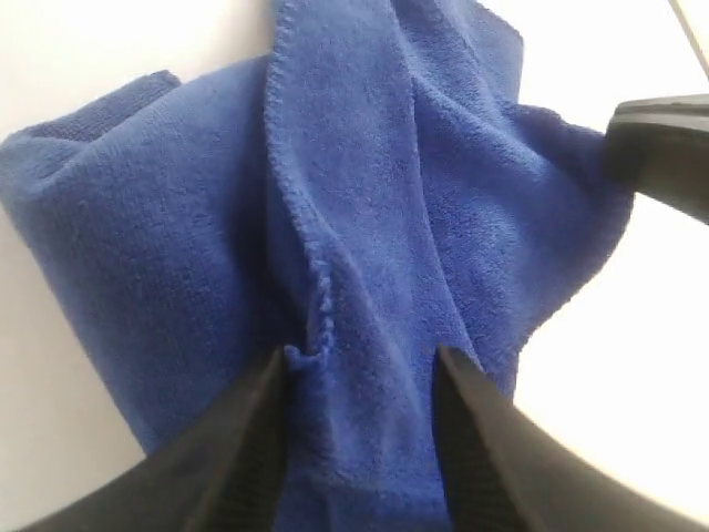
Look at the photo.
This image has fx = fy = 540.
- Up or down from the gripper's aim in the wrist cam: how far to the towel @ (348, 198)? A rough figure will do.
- Up: 0.03 meters
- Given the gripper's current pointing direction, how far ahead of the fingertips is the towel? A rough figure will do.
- 0.05 meters
